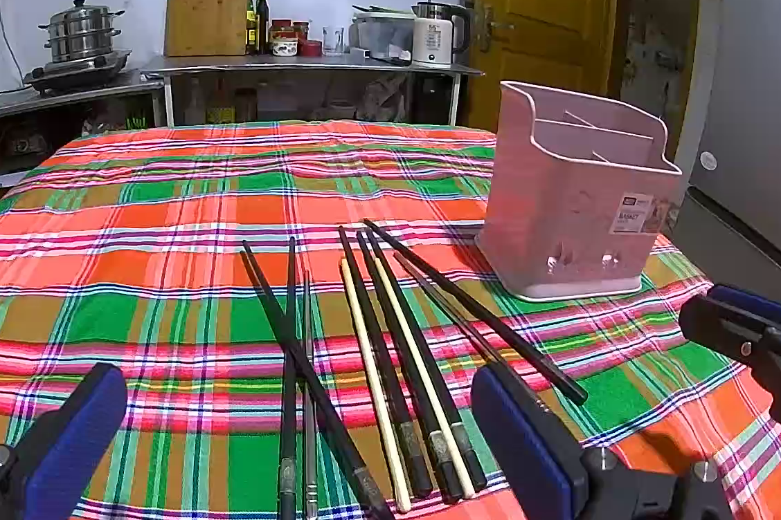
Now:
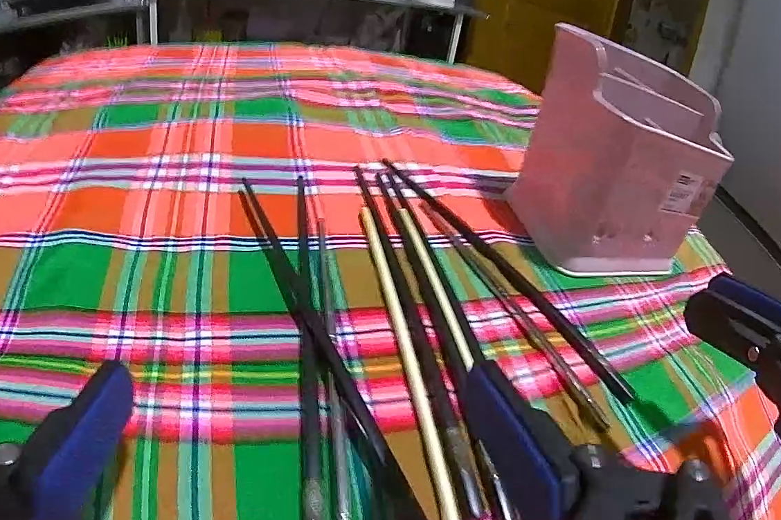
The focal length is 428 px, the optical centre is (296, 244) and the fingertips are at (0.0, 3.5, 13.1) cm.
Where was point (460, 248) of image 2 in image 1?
[425, 287]
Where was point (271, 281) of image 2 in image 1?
[264, 318]
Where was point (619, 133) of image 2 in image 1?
[556, 170]
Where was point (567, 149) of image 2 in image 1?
[516, 192]
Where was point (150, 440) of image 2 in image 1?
[164, 432]
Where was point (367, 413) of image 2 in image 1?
[334, 413]
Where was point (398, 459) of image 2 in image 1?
[359, 448]
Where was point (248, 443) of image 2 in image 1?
[241, 434]
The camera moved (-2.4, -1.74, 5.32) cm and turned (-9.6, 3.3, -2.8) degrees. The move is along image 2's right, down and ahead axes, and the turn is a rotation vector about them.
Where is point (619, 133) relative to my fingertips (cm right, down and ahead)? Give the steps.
In image 1: (556, 170)
Lens distortion: too large to triangulate
Depth ≈ 17.5 cm
Right of the camera ≈ 17.4 cm
Down from the camera ≈ -6.0 cm
From the fingertips = (right, down, depth) - fingertips = (17.4, -6.0, 17.5) - (0.0, 3.5, 13.1) = (17.4, -9.5, 4.4) cm
Between the fingers? no
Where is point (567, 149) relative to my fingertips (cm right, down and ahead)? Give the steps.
In image 1: (516, 192)
Lens distortion: too large to triangulate
Depth ≈ 22.2 cm
Right of the camera ≈ 16.9 cm
Down from the camera ≈ -5.9 cm
From the fingertips = (right, down, depth) - fingertips = (16.9, -5.9, 22.2) - (0.0, 3.5, 13.1) = (16.9, -9.4, 9.1) cm
Between the fingers? no
